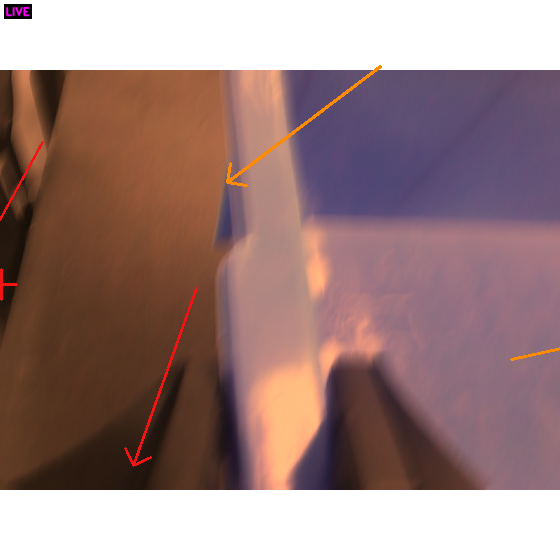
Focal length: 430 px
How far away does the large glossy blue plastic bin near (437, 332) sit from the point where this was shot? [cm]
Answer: 31.3
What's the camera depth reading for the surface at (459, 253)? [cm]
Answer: 34.7
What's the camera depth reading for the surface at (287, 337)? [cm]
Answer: 9.5
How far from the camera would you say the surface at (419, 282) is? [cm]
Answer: 33.0
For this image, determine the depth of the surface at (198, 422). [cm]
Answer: 8.2
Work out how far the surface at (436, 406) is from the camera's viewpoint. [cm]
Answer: 28.7
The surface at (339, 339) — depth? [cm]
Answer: 30.1
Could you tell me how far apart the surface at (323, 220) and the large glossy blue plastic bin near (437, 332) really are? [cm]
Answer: 11.7
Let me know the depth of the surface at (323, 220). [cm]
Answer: 33.9
